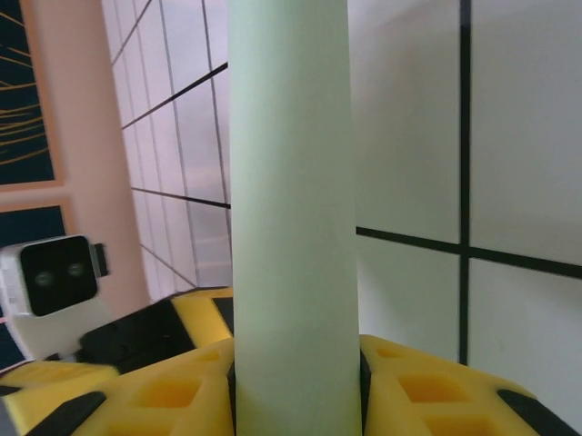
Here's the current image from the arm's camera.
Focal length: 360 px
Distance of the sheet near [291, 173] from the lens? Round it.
Looks like 7 cm.
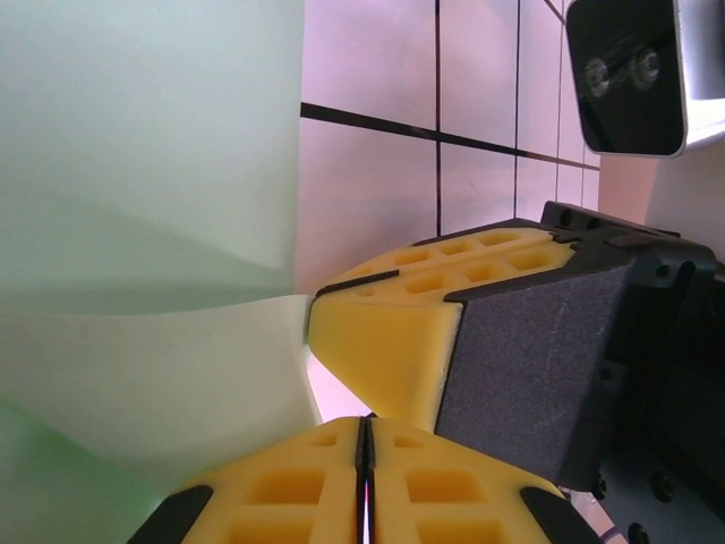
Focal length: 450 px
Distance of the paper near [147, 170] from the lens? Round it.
Looks like 9 cm.
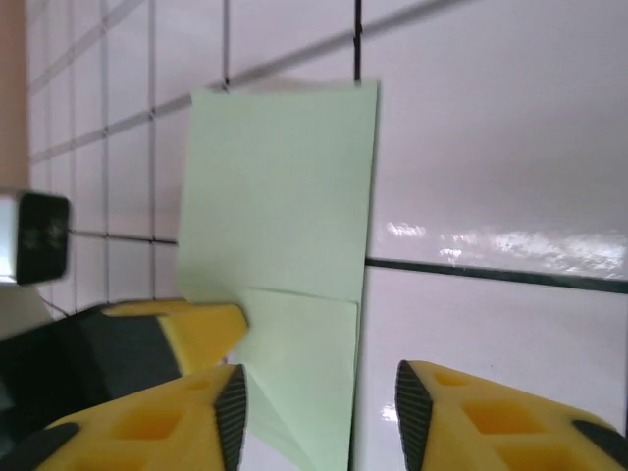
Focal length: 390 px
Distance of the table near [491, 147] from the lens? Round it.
Looks like 13 cm.
